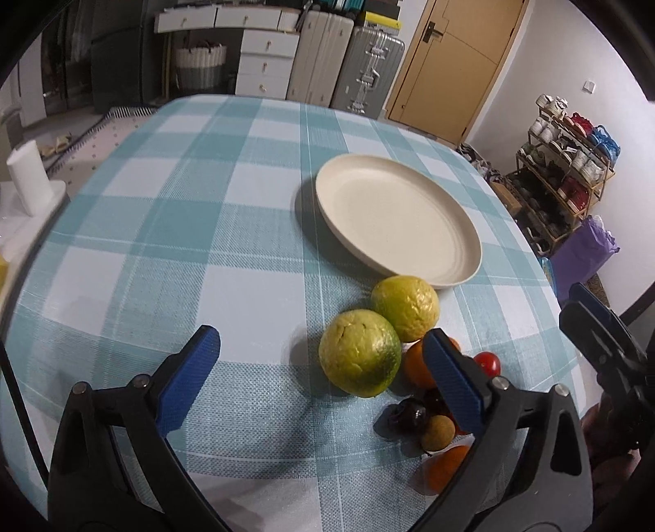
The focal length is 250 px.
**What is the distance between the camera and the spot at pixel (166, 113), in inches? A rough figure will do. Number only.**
13

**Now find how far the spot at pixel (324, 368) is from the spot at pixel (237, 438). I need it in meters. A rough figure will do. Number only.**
0.07

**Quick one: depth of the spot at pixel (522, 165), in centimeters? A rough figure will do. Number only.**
141

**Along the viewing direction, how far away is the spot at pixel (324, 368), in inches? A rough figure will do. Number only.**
6

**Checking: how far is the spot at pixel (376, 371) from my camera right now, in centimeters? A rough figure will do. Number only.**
13

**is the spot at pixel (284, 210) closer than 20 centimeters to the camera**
no

